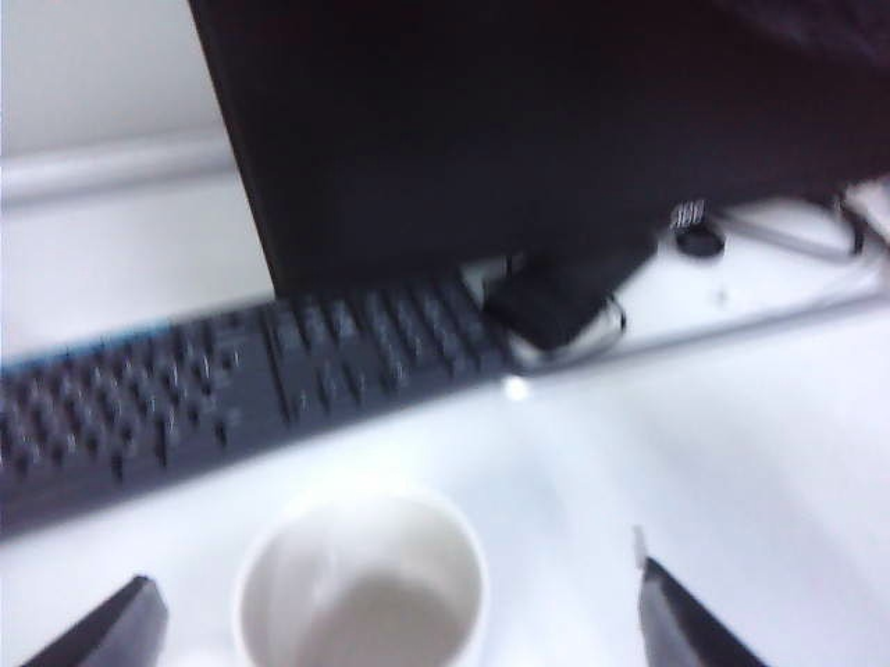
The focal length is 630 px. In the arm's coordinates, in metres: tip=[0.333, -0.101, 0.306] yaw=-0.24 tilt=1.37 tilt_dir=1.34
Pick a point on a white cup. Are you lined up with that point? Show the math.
White cup: at (360, 591)
Where the gripper would land, going straight down: below the picture
Error right in the picture ≈ -0.037 m
Error up in the picture ≈ 0.092 m
Picture right, in the arm's axes = (cos(yaw), sin(yaw)) = (cos(-0.24), sin(-0.24)) = (0.971, -0.238)
Picture up, in the arm's axes = (-sin(yaw), cos(yaw)) = (0.238, 0.971)
Move = error right × picture right + error up × picture up = -0.037 × (0.971, -0.238) + 0.092 × (0.238, 0.971) = (-0.014, 0.098) m
New position = tip + move = (0.333, -0.101) + (-0.014, 0.098) = (0.319, -0.003) m
Distance to move = √((-0.014)² + 0.098²) = 0.099 m
Lined up (within 0.02 m)? 0.099 ≥ 0.02, so no
